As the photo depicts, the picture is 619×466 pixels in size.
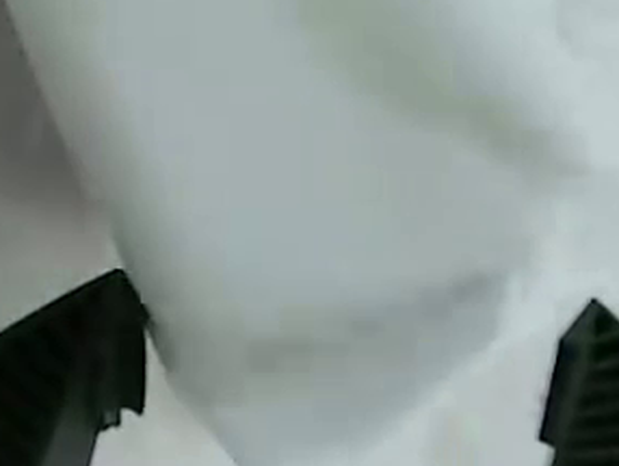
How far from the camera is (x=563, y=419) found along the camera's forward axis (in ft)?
0.37

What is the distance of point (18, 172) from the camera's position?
0.13 metres

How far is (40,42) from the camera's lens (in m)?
0.13

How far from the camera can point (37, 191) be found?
132 mm

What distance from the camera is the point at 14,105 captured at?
129mm

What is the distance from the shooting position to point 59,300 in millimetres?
132

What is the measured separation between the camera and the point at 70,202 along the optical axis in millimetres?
134
